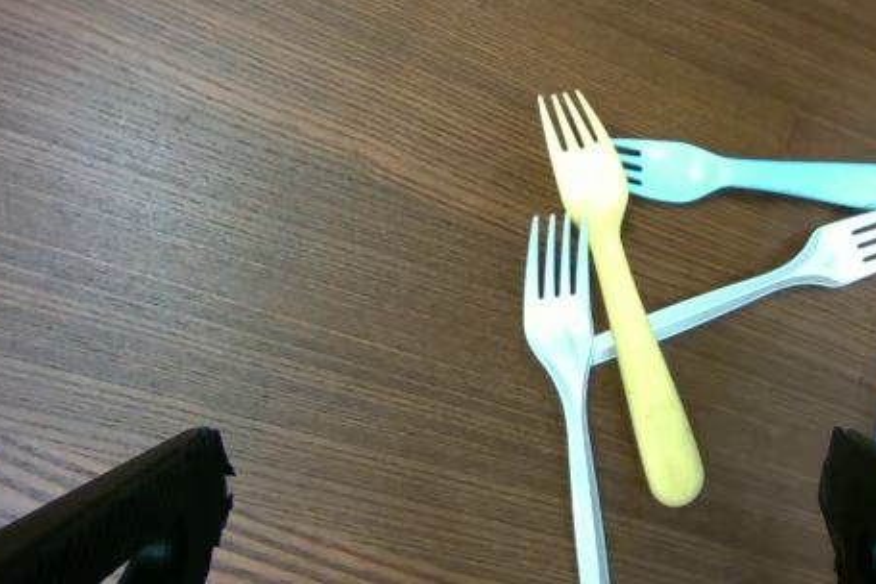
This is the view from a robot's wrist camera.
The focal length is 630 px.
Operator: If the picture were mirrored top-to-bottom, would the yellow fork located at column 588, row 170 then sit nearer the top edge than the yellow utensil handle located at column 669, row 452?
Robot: No
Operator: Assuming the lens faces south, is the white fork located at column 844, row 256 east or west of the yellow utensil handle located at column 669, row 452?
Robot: West
